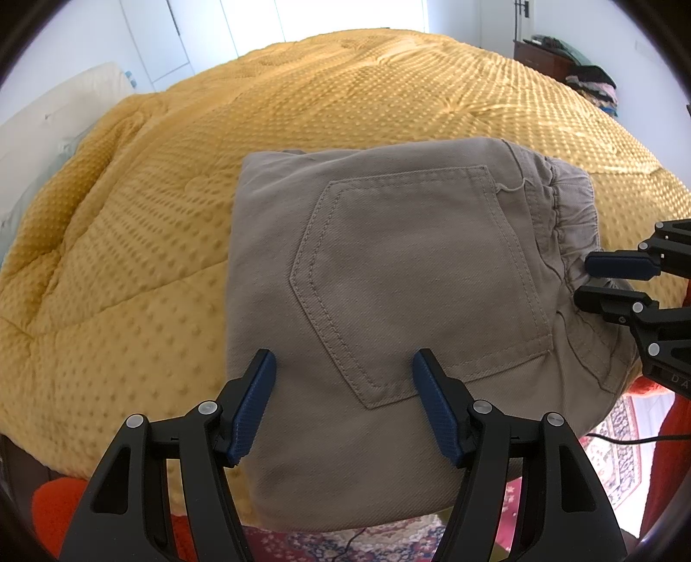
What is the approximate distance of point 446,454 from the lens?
6.3 cm

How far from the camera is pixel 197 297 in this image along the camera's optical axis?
0.609 ft

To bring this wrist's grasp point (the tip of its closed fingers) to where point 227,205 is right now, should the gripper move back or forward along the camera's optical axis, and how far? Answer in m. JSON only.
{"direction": "forward", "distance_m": 0.117}

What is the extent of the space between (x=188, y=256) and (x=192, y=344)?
9.7 cm

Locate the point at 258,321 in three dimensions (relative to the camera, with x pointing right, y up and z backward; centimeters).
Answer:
(-3.3, -1.4, -10.3)

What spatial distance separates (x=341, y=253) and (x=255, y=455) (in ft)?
0.30

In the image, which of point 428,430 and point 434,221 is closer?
point 428,430

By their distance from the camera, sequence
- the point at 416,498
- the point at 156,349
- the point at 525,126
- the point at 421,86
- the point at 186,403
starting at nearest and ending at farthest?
the point at 416,498
the point at 186,403
the point at 156,349
the point at 525,126
the point at 421,86

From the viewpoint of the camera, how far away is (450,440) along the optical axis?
0.205 ft

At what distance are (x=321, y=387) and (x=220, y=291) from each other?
0.13 metres

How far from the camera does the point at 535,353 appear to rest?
88mm

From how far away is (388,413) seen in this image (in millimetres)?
90

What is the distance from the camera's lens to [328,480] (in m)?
0.08

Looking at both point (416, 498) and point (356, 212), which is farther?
point (356, 212)

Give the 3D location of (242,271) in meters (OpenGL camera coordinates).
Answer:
(-0.044, 0.006, -0.113)

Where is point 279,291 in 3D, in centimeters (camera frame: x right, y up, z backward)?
(-2.5, -0.2, -10.3)

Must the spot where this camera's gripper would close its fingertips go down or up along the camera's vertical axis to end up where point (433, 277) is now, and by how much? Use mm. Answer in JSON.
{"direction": "up", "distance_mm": 38}

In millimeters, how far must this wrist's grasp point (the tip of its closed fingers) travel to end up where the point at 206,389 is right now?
88

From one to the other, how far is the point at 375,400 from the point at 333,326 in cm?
3.2

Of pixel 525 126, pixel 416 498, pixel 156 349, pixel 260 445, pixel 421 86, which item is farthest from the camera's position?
pixel 421 86

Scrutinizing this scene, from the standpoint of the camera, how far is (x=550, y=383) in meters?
0.08

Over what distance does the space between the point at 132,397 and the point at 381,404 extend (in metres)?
0.18

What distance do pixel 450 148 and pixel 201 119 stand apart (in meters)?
0.57

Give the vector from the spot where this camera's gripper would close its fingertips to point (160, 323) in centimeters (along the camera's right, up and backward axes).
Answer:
(-14.6, 0.4, -4.8)

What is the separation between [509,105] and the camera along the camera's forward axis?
310 mm

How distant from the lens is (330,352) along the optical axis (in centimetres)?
9.8

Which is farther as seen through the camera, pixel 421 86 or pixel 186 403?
pixel 421 86
